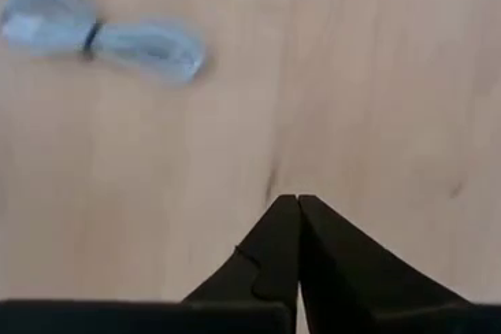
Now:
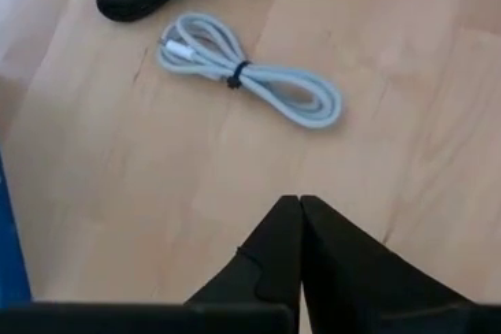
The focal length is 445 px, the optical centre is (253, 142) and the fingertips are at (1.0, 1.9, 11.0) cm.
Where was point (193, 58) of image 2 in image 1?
[36, 39]
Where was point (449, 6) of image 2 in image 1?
out of view
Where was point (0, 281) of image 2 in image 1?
out of view
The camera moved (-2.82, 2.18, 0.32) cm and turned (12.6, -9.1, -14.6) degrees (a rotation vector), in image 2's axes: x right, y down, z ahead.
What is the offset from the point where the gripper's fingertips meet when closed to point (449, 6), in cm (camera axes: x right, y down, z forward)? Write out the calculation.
In image 1: out of view, so can't triangulate
Estimated depth ≈ 23.7 cm
Right of the camera ≈ 10.6 cm
Down from the camera ≈ -7.3 cm
From the fingertips = (right, down, depth) - fingertips = (10.6, -7.3, 23.7) - (1.0, 1.9, 11.0) = (9.6, -9.2, 12.7) cm
Would closing now pinch that exact spot? no
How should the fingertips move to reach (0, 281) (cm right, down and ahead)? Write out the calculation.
In image 1: out of view, so can't triangulate
Estimated depth ≈ 24.2 cm
Right of the camera = (x - centre x) × depth / focal length = (0 - 253) × 24.2 / 445 = -13.8 cm
Down from the camera = (y - centre y) × depth / focal length = (281 - 142) × 24.2 / 445 = 7.6 cm
From the fingertips = (right, down, depth) - fingertips = (-13.8, 7.6, 24.2) - (1.0, 1.9, 11.0) = (-14.8, 5.7, 13.2) cm
Would closing now pinch that exact spot? no
